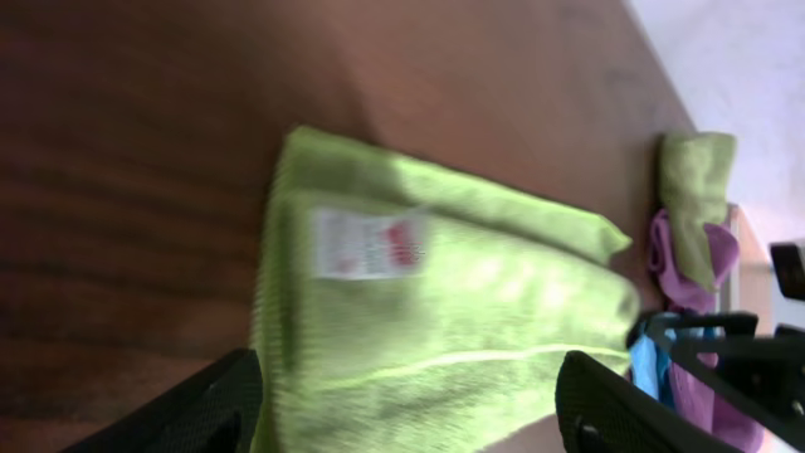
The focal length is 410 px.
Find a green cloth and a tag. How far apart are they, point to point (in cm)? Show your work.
Green cloth: pixel (697, 156), depth ~ 47.6 cm
Tag: pixel (367, 244), depth ~ 13.7 cm
Gap in the image plane ~ 36.6 cm
Depth gap = 47.6 - 13.7 = 33.9 cm
Straight-line distance = sqrt(gap in the image plane**2 + depth gap**2) = sqrt(36.6**2 + 33.9**2) = 49.9 cm
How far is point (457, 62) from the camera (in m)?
0.20
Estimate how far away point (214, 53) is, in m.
0.12
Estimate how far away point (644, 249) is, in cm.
44.7
